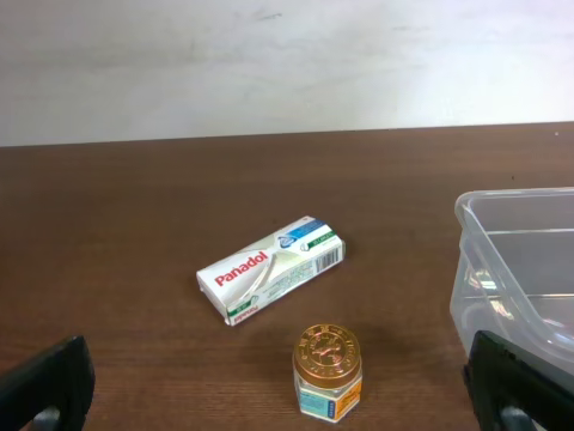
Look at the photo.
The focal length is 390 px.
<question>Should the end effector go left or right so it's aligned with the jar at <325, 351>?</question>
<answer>right</answer>
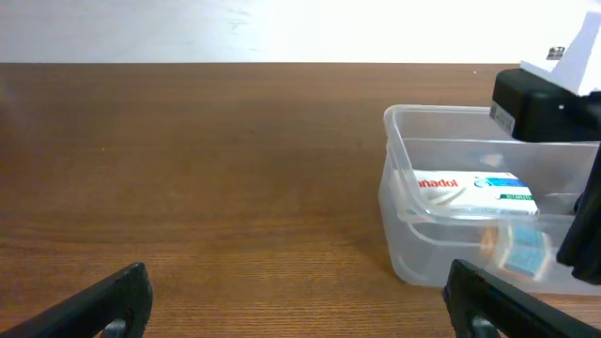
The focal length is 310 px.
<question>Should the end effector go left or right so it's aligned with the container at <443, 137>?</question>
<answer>right</answer>
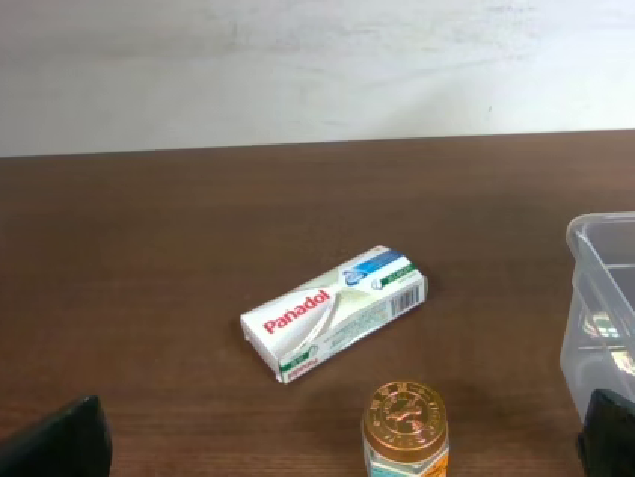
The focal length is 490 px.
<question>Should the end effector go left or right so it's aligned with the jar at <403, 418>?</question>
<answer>right</answer>
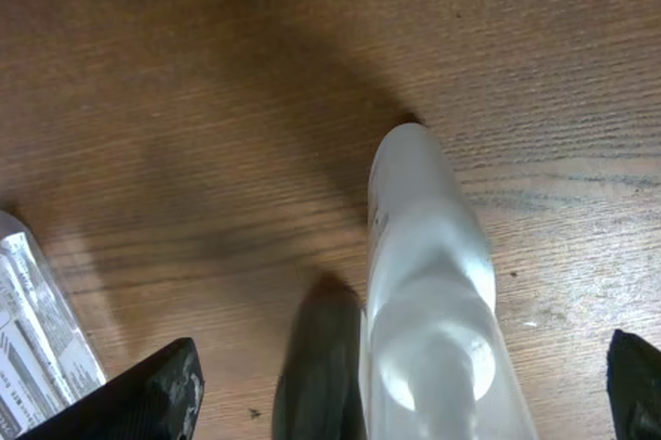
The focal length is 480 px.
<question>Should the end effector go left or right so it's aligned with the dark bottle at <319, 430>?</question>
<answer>left</answer>
